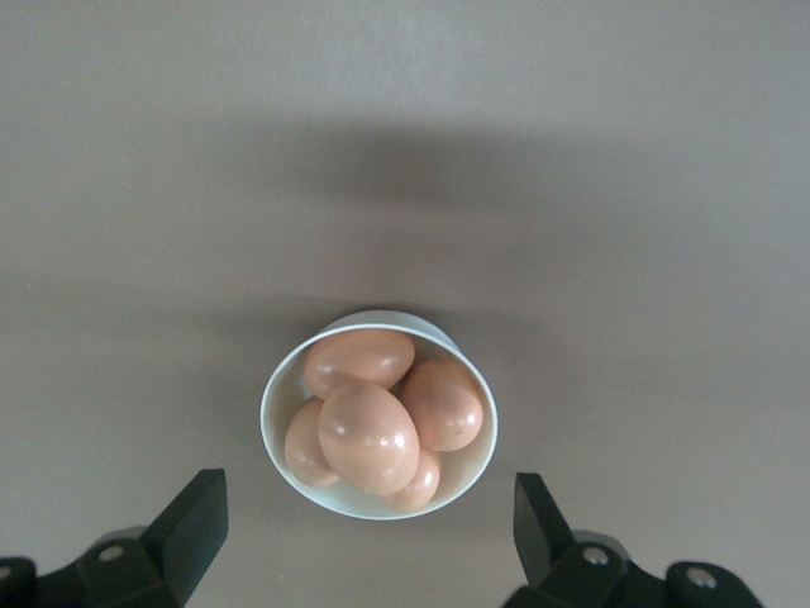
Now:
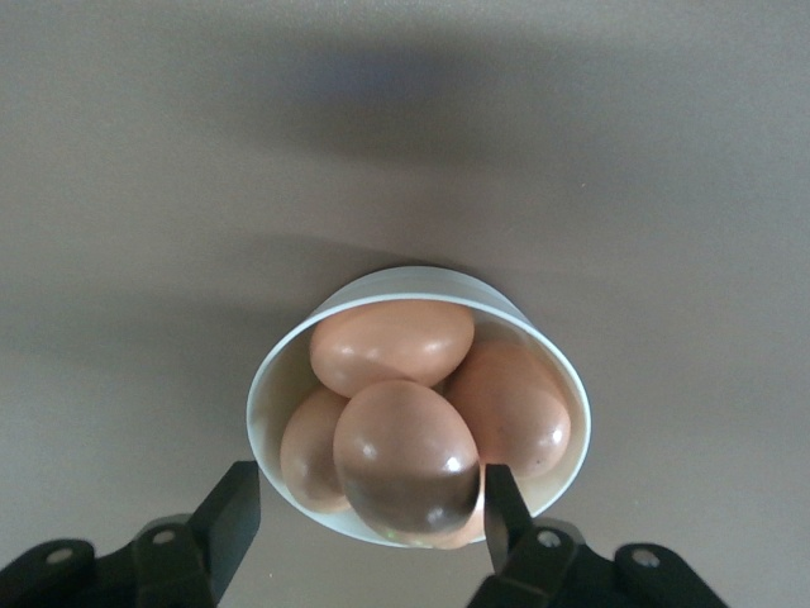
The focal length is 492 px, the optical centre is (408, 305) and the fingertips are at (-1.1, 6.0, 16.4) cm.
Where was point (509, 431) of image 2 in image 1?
[437, 414]
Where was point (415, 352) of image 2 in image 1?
[373, 364]
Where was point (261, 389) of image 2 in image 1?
[270, 399]
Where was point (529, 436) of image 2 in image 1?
[451, 417]
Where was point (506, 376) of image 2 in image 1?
[436, 379]
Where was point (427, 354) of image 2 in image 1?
[381, 365]
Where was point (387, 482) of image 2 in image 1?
[352, 452]
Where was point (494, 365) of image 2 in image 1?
[428, 373]
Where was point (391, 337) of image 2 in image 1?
[357, 354]
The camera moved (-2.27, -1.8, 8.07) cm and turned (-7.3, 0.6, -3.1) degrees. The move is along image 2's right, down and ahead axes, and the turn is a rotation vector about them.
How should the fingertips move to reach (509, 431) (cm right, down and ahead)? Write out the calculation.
Match in image 1: (437, 414)
Lens distortion: small
Without the rotation = (437, 414) rotated by (7.3, -0.6, 3.1) degrees = (427, 351)
Parallax in x = 427 − 509 = -82 px
Pixels from centre = 427 − 408 = 19 px
Depth = (focal length × move right − pixels from centre × move ahead) ÷ parallax = (492 × (-2.27) − 19 × 8.07) ÷ (-82) = (-1116.84 − 153.33) ÷ (-82) = -1270.17 ÷ (-82) = 15.5 cm
Right of the camera = (x − centre x) × depth ÷ focal length = (509 − 408) × 15.5 ÷ 492 = 3.2 cm
Down from the camera = (y − centre y) × depth ÷ focal length = (431 − 305) × 15.5 ÷ 492 = 4.0 cm
Offset = (right, down, depth) − fingertips = (3.2, 4.0, 15.5) − (-1.1, 6.0, 16.4) = (4.3, -2.0, -0.9) cm
Between the fingers? no
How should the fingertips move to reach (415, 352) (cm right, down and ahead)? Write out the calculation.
Match in image 1: (373, 364)
Lens distortion: small
Without the rotation = (373, 364) rotated by (7.3, -0.6, 3.1) degrees = (367, 299)
Parallax in y = 299 − 352 = -53 px
Pixels from centre = 299 − 305 = -6 px
Depth = (focal length × move down − pixels from centre × move ahead) ÷ parallax = (492 × (-1.8) − (-6) × 8.07) ÷ (-53) = (-885.6 − (-48.42)) ÷ (-53) = -837.18 ÷ (-53) = 15.8 cm
Right of the camera = (x − centre x) × depth ÷ focal length = (415 − 408) × 15.8 ÷ 492 = 0.2 cm
Down from the camera = (y − centre y) × depth ÷ focal length = (352 − 305) × 15.8 ÷ 492 = 1.5 cm
Offset = (right, down, depth) − fingertips = (0.2, 1.5, 15.8) − (-1.1, 6.0, 16.4) = (1.3, -4.5, -0.6) cm
Between the fingers? no
